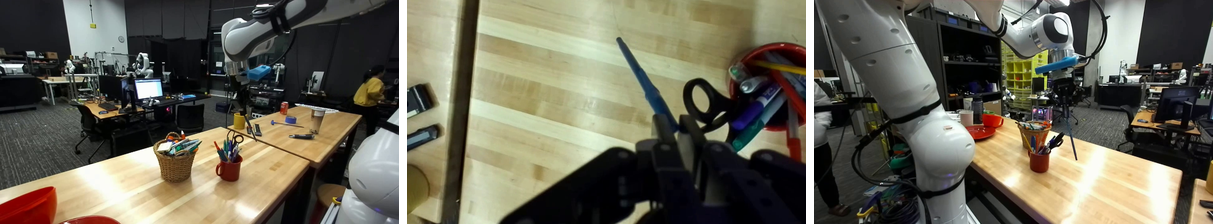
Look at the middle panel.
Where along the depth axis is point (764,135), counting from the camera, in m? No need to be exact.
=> 0.37 m
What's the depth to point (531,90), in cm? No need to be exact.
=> 44 cm
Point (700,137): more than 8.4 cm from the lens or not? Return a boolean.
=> true
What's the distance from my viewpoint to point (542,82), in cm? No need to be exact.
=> 44 cm
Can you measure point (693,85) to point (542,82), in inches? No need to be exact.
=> 10 in
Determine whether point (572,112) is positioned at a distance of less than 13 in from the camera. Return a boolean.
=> false
